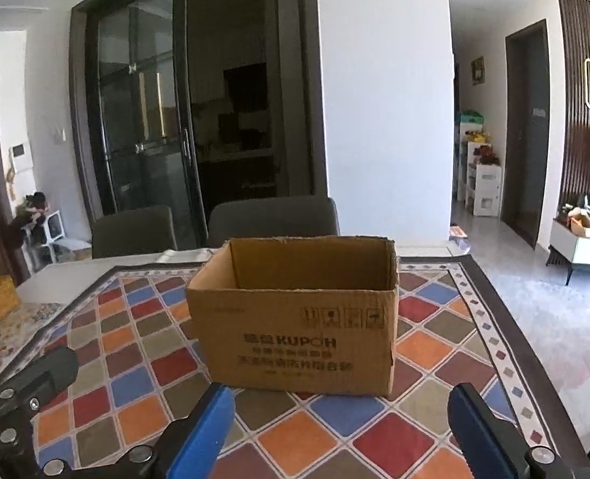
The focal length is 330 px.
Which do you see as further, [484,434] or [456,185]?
[456,185]

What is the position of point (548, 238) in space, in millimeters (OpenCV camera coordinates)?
(2044, -95, 2166)

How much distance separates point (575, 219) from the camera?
1702 mm

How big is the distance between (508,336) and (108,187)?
7.295ft

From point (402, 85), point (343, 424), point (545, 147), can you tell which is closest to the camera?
point (343, 424)

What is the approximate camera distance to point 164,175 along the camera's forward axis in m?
1.88

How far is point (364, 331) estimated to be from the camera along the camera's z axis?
0.33 metres

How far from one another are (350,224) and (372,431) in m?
1.36

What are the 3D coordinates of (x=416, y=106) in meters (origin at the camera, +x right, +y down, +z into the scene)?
(0.528, -0.628, 1.376)

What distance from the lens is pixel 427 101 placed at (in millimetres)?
1358

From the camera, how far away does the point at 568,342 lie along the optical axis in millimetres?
1294

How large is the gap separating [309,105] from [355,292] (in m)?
1.34

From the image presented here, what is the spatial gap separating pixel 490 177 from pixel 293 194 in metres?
2.53

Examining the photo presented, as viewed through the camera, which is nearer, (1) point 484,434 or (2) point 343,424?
(1) point 484,434

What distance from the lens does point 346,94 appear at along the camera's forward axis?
141.7 centimetres

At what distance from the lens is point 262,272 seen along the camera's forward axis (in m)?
0.50

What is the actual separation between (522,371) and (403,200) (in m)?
1.27

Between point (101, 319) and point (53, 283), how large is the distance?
453 millimetres

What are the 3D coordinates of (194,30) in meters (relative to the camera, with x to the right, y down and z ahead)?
(-0.629, -1.255, 1.644)

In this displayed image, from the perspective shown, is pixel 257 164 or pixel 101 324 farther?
pixel 257 164

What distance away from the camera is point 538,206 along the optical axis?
2468 millimetres

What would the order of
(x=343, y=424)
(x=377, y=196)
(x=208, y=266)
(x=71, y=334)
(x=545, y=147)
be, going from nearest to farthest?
(x=343, y=424)
(x=208, y=266)
(x=71, y=334)
(x=377, y=196)
(x=545, y=147)

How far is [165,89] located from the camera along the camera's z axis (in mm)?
1682
